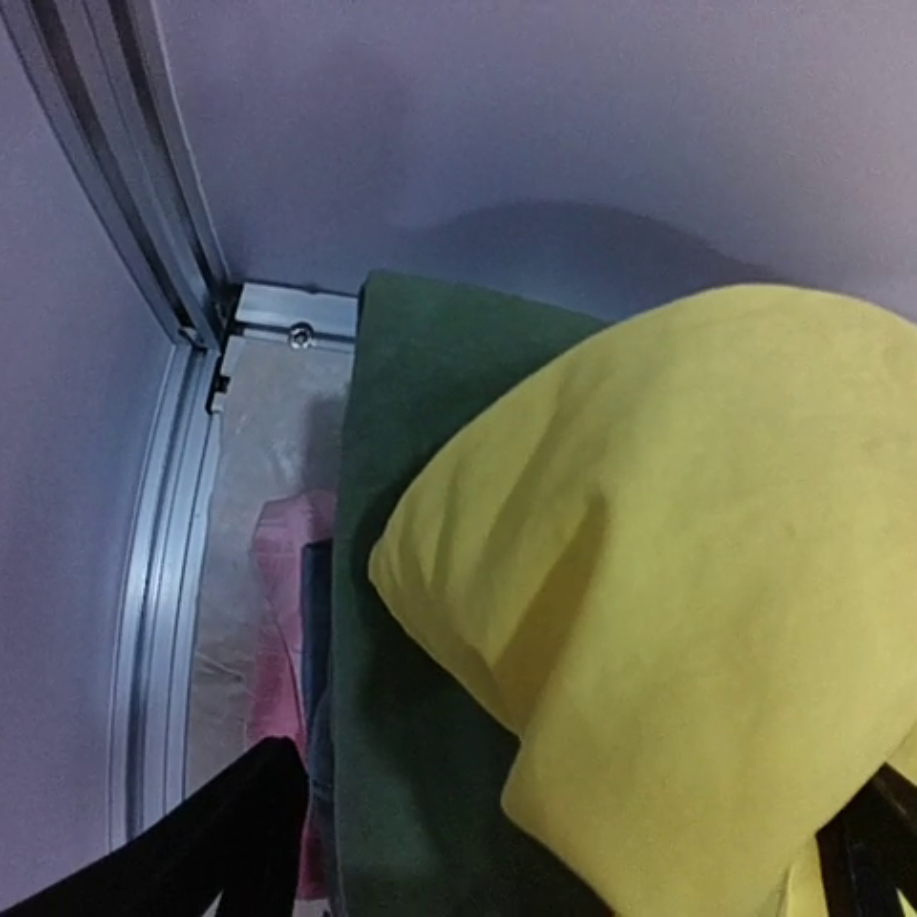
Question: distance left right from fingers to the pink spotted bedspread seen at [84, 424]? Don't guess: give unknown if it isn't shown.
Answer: unknown

Question: Move the jaws to point at the aluminium frame post seen at [123, 190]: how far each way? Don't guess: give unknown if it isn't shown.
Answer: Left by 6.1 inches, then up by 3.7 inches

